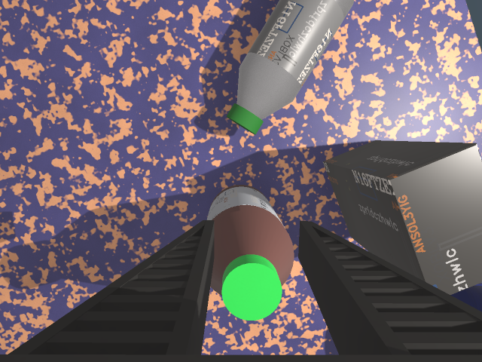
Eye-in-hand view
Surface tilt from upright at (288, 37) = 79°
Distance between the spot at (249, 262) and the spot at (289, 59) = 0.172 m
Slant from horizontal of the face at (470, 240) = 0°
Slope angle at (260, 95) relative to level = 28°
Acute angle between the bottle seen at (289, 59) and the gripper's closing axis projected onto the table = 59°
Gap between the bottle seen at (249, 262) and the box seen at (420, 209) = 0.062 m
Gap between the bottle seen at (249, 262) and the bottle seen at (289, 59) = 0.048 m
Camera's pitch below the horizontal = 83°
